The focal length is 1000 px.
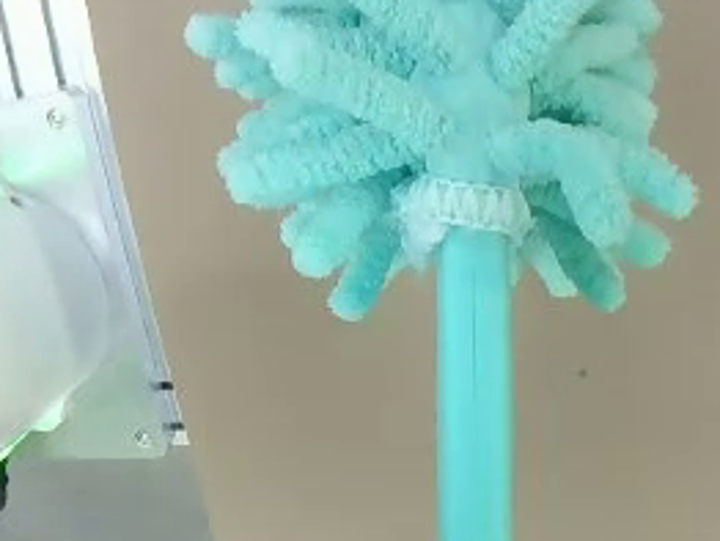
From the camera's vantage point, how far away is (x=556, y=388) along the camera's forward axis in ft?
1.316

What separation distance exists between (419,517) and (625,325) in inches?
5.50

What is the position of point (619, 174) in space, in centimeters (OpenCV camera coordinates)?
(3.3, -1.3, 12.7)

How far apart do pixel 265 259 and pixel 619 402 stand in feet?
0.517

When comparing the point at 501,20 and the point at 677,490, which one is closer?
the point at 501,20

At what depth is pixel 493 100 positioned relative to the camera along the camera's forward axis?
0.125m

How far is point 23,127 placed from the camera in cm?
58.7

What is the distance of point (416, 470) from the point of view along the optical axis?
1.445ft

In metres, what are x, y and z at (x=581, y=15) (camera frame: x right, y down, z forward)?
(0.028, -0.034, 0.126)

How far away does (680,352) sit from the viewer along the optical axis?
1.241 feet

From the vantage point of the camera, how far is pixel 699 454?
39.4 centimetres

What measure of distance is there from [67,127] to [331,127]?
0.482 metres

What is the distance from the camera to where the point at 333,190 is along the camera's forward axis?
13.3 centimetres

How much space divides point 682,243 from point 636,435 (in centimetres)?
8.8

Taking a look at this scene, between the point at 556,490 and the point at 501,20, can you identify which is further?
the point at 556,490

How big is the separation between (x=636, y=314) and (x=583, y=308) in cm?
2.1

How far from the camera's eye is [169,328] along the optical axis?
1.479 ft

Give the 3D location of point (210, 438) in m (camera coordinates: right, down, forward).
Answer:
(-0.072, 0.079, 0.470)

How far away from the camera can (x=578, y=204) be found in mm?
124

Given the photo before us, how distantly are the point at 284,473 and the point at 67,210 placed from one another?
23.9cm
